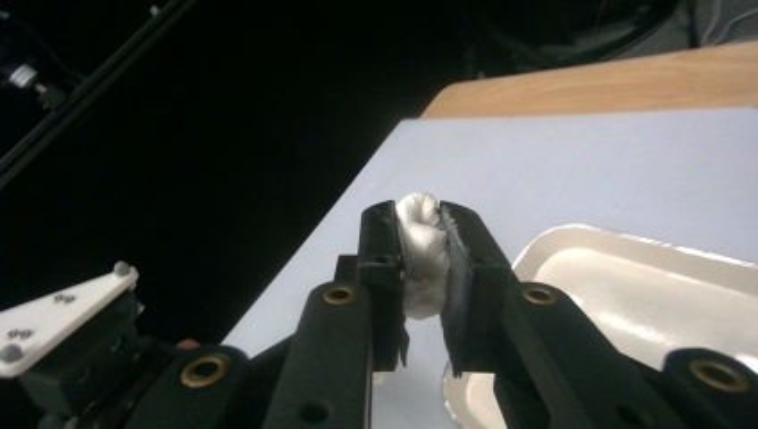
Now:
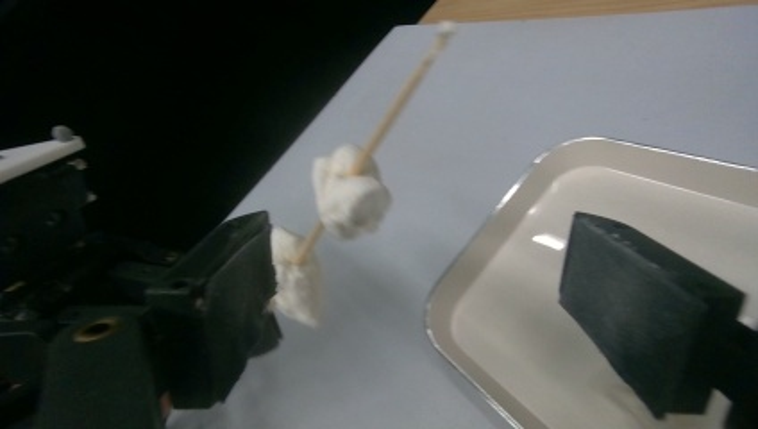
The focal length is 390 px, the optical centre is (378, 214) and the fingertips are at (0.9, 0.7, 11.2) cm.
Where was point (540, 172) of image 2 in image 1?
[532, 254]
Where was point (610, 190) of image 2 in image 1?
[592, 269]
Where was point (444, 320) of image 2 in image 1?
[459, 392]
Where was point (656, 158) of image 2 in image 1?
[624, 242]
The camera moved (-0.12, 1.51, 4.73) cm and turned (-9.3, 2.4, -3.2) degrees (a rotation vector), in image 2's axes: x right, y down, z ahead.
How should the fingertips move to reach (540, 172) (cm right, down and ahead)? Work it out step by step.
Match in image 1: (532, 254)
Lens distortion: small
Corrected for the turn = (532, 254) rotated by (9.3, -2.4, 3.2) degrees = (512, 198)
Shift in x = 512 − 540 = -28 px
Pixels from centre = 512 − 378 = 134 px
Depth = (focal length × move right − pixels from centre × move ahead) ÷ shift = (390 × (-0.12) − 134 × 4.73) ÷ (-28) = (-46.8 − 633.82) ÷ (-28) = -680.62 ÷ (-28) = 24.3 cm
Right of the camera = (x − centre x) × depth ÷ focal length = (540 − 378) × 24.3 ÷ 390 = 10.1 cm
Down from the camera = (y − centre y) × depth ÷ focal length = (172 − 214) × 24.3 ÷ 390 = -2.6 cm
From the fingertips = (right, down, depth) − fingertips = (10.1, -2.6, 24.3) − (0.9, 0.7, 11.2) = (9.2, -3.3, 13.1) cm
Would closing now pinch that exact spot? no
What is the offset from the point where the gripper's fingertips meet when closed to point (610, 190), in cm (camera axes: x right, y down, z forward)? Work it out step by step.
Match in image 1: (592, 269)
Lens distortion: small
Corrected for the turn = (592, 269) rotated by (9.3, -2.4, 3.2) degrees = (567, 216)
Shift in x = 567 − 610 = -43 px
Pixels from centre = 567 − 378 = 189 px
Depth = (focal length × move right − pixels from centre × move ahead) ÷ shift = (390 × (-0.12) − 189 × 4.73) ÷ (-43) = (-46.8 − 893.97) ÷ (-43) = -940.77 ÷ (-43) = 21.9 cm
Right of the camera ≈ 13.2 cm
Down from the camera ≈ -1.3 cm
From the fingertips = (right, down, depth) − fingertips = (13.2, -1.3, 21.9) − (0.9, 0.7, 11.2) = (12.3, -2.0, 10.7) cm
Would closing now pinch that exact spot? no
